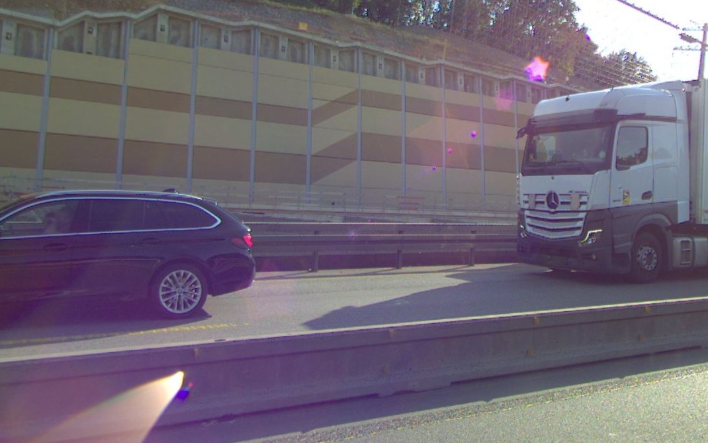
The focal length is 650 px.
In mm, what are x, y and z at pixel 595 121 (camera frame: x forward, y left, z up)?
(13908, -5296, 2090)

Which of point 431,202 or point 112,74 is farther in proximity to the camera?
point 431,202

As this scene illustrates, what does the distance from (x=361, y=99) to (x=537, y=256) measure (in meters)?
46.8

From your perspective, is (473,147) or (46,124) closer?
(46,124)

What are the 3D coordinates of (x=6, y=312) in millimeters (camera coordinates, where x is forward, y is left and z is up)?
(7943, 4074, -1018)

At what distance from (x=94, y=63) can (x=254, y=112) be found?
12137mm

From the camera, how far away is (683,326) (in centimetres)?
683

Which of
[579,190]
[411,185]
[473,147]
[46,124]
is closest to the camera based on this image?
[579,190]

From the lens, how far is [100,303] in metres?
8.14

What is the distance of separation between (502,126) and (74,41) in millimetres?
41181

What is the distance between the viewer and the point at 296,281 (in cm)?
1095

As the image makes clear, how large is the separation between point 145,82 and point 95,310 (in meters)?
43.5

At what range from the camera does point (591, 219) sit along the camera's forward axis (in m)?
11.9

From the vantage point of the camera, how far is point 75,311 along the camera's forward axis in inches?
317

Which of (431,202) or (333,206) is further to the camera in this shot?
(431,202)

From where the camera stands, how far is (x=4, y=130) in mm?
43398

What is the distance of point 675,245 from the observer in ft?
42.7

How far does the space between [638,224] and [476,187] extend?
52.2 meters

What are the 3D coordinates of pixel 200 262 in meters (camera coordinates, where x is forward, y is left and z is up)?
(8.22, 1.89, -0.48)

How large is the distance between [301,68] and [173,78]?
11.0 metres

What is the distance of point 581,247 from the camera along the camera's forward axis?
1222 centimetres

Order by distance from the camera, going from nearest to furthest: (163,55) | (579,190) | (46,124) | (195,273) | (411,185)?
(195,273) < (579,190) < (46,124) < (163,55) < (411,185)

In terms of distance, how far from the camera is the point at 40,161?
44.4m
